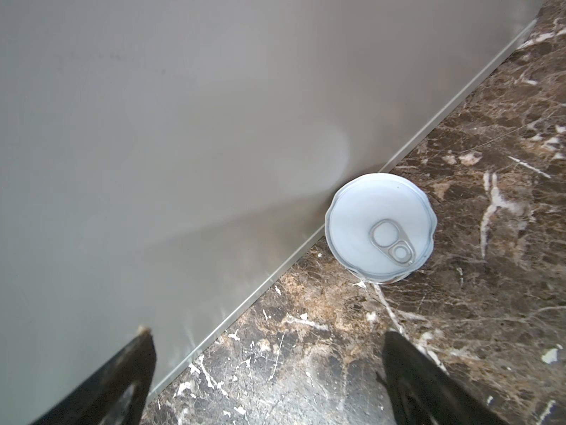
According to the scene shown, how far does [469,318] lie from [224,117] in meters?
0.227

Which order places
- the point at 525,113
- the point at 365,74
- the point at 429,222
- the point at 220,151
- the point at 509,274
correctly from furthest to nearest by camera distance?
the point at 525,113, the point at 509,274, the point at 429,222, the point at 365,74, the point at 220,151

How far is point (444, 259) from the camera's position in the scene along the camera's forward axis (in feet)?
0.695

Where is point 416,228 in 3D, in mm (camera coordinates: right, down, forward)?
(91, 10, 170)

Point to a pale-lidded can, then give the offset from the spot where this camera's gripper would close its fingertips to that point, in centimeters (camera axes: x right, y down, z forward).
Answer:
(380, 227), offset (7.8, -3.9, 8.4)

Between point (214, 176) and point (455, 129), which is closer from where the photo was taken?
point (214, 176)

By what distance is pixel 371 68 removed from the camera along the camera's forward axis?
0.450 feet

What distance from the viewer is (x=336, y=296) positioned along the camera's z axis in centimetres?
23.2

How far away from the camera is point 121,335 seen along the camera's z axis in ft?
0.503

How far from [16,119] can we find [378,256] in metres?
0.188

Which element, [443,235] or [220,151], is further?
[443,235]

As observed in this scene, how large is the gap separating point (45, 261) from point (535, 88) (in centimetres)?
36.7

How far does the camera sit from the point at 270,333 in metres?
0.243

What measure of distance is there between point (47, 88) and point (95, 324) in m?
0.125

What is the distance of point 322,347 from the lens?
22.4cm

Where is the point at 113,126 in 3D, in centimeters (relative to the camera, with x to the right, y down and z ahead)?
(-5.6, -2.6, 7.4)

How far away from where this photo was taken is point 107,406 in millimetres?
67

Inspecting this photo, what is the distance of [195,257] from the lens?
148mm
